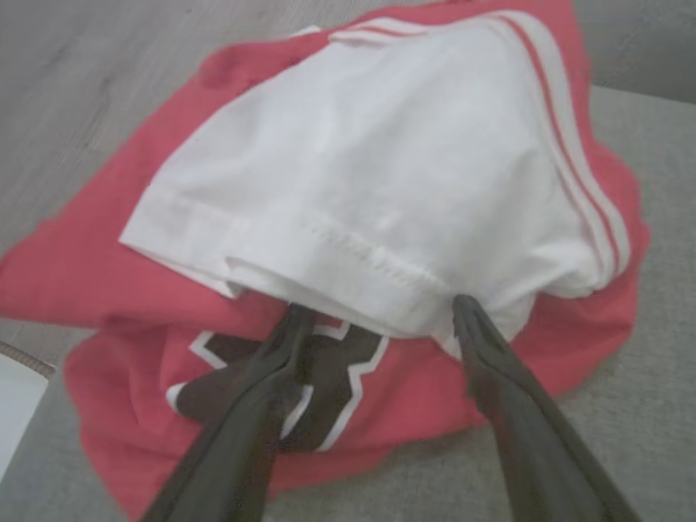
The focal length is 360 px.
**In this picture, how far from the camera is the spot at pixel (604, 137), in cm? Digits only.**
13.7

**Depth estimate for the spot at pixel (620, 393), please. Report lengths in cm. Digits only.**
9.6

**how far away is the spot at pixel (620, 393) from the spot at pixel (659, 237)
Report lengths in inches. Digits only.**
2.3

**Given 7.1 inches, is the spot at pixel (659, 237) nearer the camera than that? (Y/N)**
Y

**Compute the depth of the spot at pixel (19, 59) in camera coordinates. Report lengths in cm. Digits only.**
81.2

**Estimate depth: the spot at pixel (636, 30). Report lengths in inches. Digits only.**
10.0

